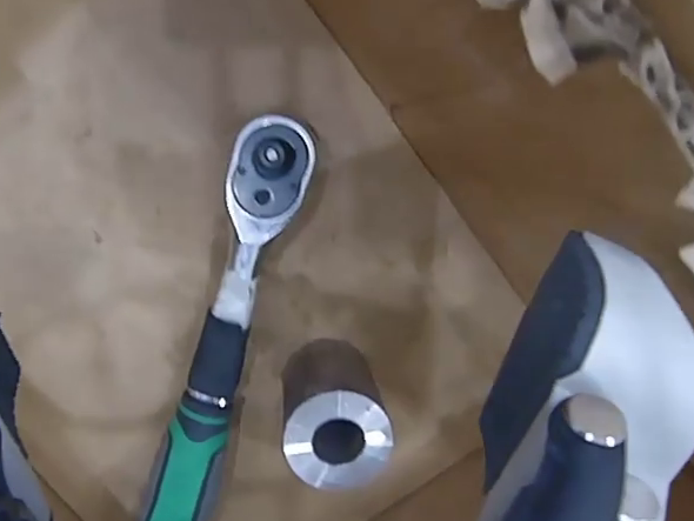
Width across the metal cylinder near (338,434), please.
about 3.7 centimeters
